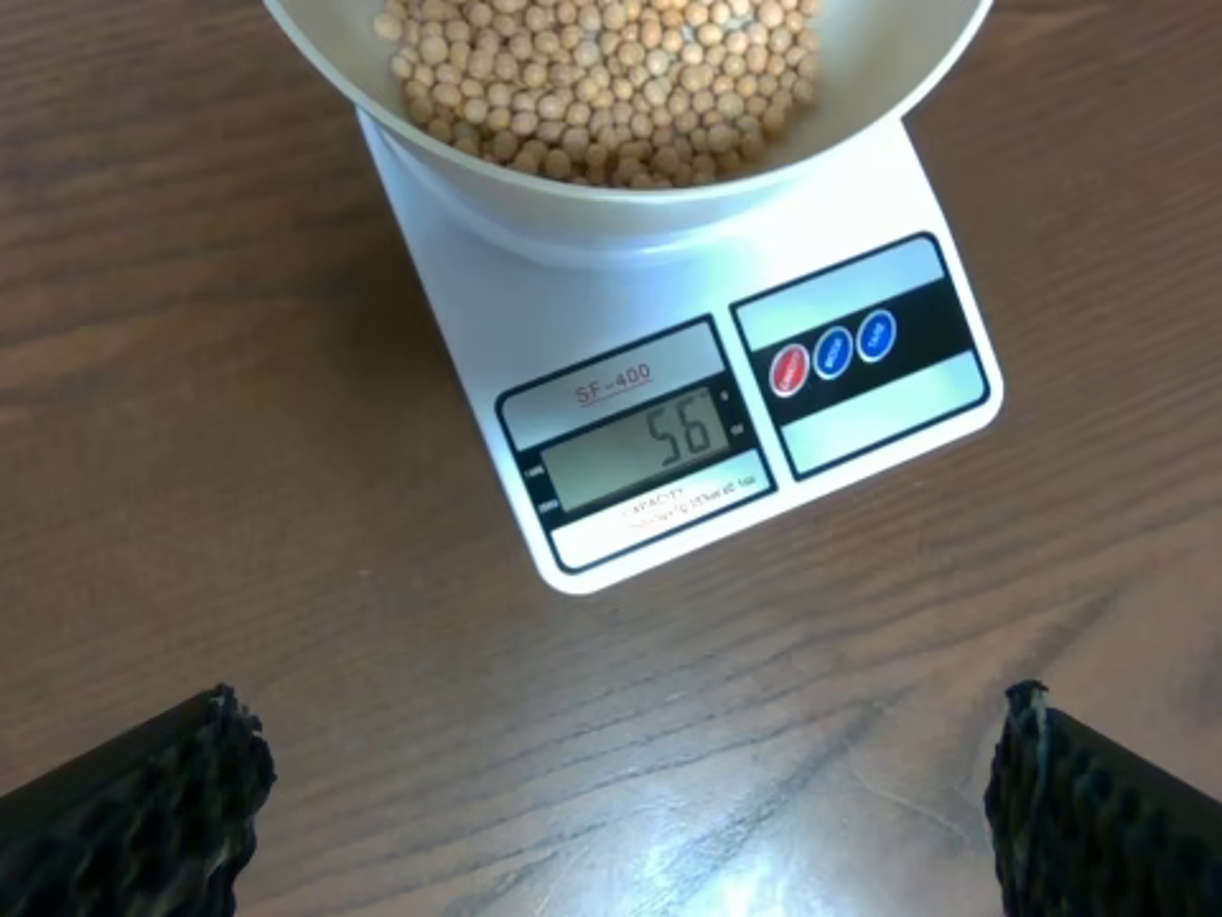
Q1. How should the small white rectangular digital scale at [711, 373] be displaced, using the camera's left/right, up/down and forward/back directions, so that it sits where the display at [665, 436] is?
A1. left: 1.4 cm, down: 1.9 cm, back: 0.2 cm

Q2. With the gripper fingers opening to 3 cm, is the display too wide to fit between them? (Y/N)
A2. N

